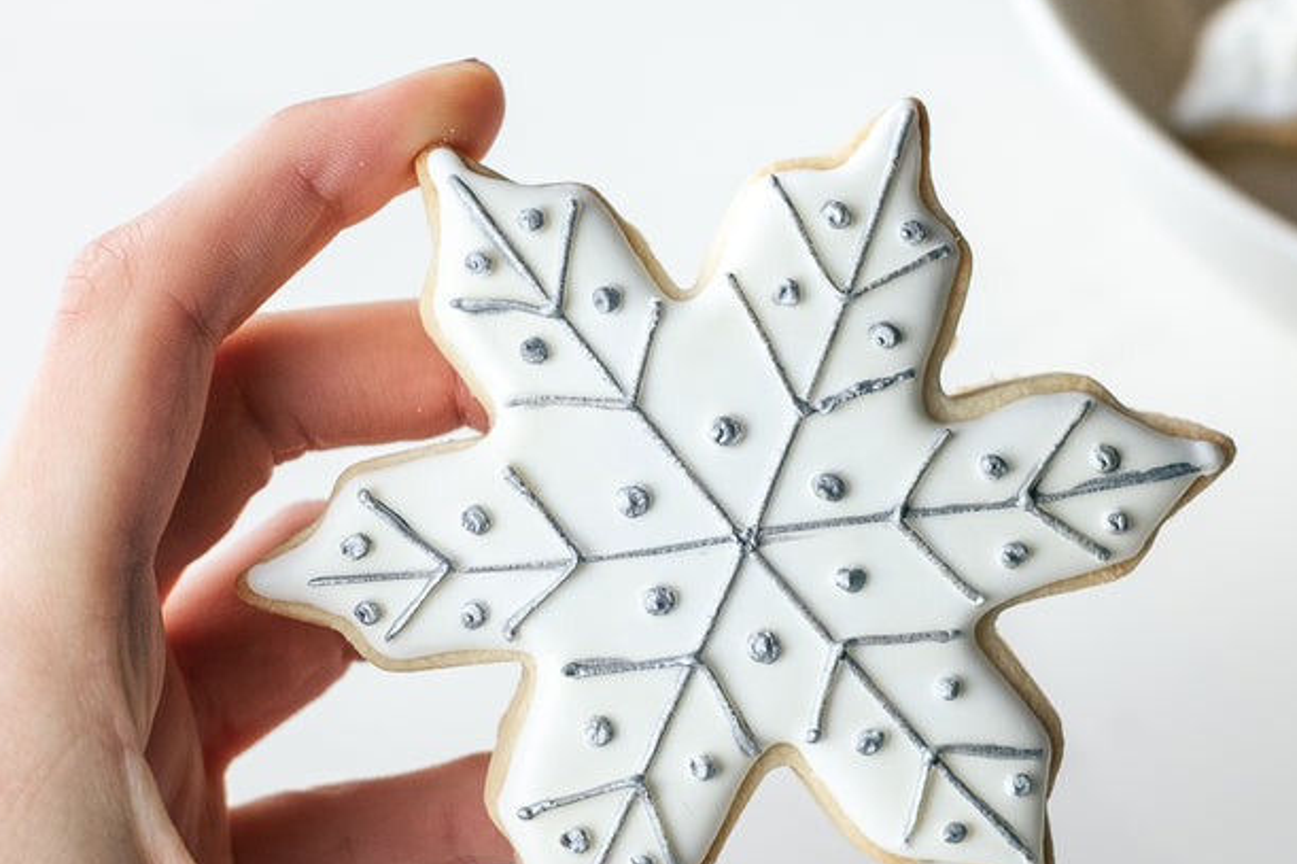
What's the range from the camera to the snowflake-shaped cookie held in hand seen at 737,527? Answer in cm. 36.3 cm
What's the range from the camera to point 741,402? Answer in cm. 36.5 cm
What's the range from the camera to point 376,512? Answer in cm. 36.5 cm
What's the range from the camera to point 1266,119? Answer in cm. 46.5 cm
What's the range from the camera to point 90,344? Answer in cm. 37.1 cm
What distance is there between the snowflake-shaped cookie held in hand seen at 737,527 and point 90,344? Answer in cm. 7.2 cm
